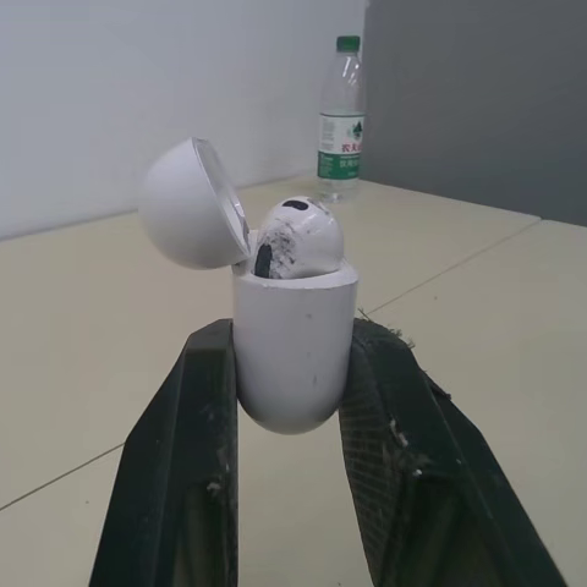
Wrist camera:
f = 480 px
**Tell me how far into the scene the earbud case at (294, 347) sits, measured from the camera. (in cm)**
Somewhere near 7.5 centimetres.

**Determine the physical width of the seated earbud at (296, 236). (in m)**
I'd say 0.014 metres.

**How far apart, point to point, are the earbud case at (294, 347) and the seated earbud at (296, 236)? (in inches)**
About 0.7 inches.

